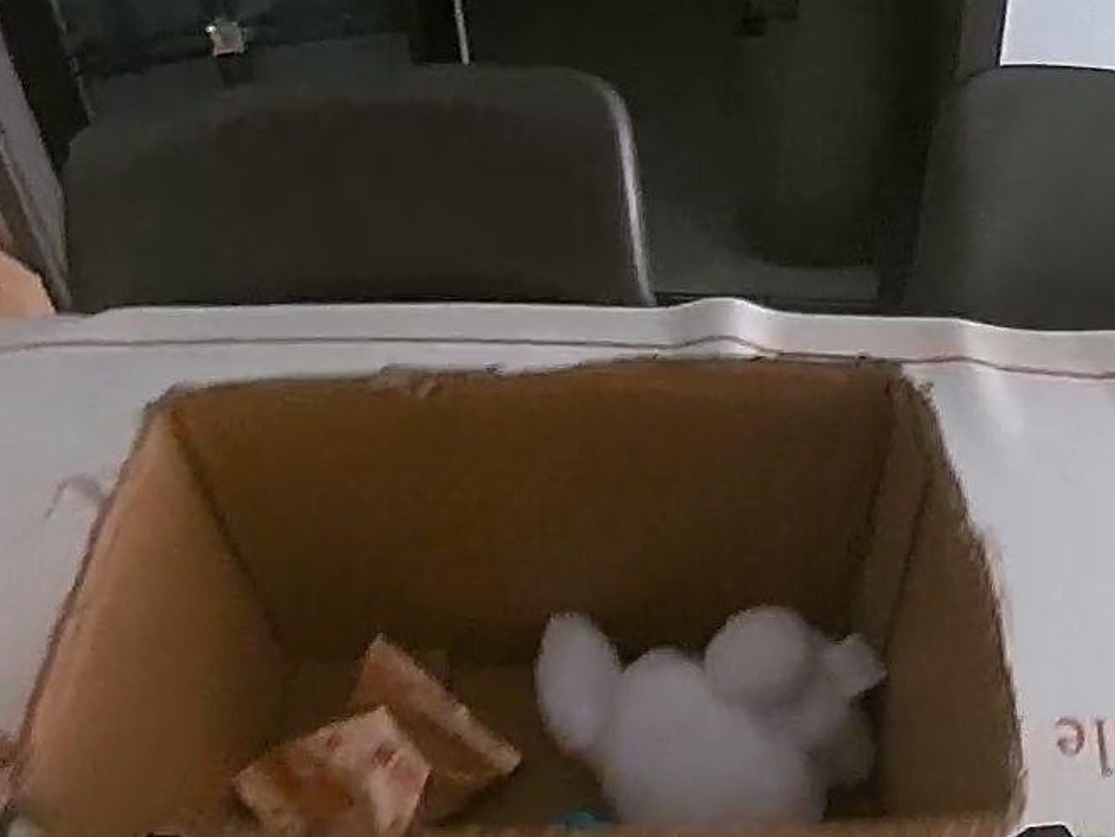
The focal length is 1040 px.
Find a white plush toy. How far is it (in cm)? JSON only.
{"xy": [749, 734], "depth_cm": 31.5}
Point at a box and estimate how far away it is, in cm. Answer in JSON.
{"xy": [280, 522], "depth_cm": 34.4}
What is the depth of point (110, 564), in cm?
27.1
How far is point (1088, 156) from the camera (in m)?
0.52
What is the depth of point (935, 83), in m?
1.37
